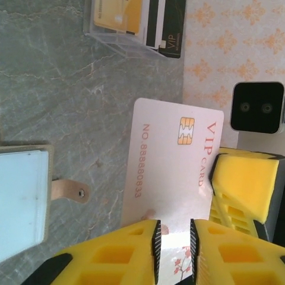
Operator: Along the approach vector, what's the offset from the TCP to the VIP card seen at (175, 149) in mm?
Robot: about 16 millimetres
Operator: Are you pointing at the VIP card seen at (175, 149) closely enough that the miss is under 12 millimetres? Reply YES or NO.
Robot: NO
